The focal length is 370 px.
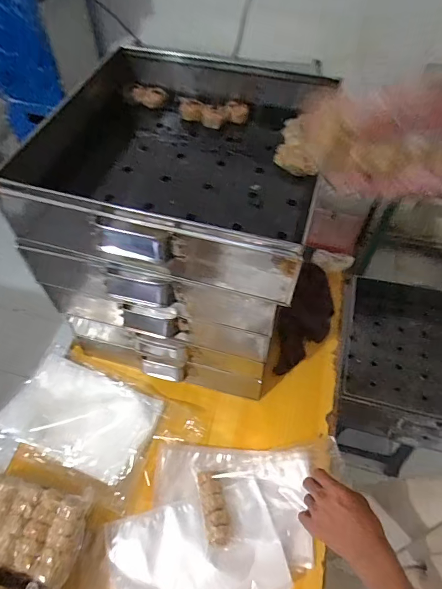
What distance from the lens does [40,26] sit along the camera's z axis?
121.6 centimetres

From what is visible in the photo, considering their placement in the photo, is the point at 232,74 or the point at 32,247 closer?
the point at 32,247

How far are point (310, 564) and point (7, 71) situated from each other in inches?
67.19

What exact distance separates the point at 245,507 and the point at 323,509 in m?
0.174

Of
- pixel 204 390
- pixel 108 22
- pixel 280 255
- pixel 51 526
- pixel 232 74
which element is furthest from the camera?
pixel 108 22

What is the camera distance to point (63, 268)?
0.568 meters

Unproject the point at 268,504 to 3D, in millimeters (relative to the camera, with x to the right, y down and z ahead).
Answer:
(81, 362, 611)

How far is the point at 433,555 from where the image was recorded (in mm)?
482

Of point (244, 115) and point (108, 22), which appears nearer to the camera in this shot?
point (244, 115)

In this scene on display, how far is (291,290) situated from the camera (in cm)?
46.2

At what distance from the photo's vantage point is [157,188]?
573mm

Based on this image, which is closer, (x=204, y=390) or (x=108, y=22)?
(x=204, y=390)

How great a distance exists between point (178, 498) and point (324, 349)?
437 mm

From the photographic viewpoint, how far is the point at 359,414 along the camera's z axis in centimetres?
94.2

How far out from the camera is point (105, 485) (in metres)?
0.606

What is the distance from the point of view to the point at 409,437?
0.922 m

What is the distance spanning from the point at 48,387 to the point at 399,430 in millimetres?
818

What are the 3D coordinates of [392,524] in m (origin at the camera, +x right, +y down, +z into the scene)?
(0.314, 0.423, 0.656)

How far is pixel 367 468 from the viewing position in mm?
1341

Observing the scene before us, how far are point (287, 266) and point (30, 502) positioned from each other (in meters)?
0.515

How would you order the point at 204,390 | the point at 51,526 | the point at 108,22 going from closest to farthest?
the point at 51,526
the point at 204,390
the point at 108,22

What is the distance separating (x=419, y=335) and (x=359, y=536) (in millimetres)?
780

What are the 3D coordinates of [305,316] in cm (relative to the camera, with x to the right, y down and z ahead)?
(19.5, 5.6, 87.3)
